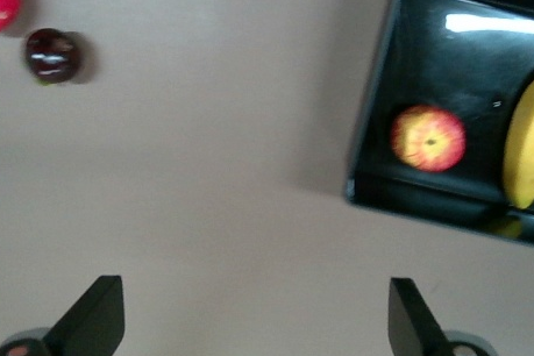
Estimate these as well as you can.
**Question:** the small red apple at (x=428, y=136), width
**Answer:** Somewhere near 0.074 m.

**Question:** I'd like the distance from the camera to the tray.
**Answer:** That's 0.498 m.

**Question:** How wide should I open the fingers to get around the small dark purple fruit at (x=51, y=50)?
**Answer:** Approximately 0.056 m.

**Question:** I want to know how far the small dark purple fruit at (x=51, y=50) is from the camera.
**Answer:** It's roughly 0.479 m from the lens.

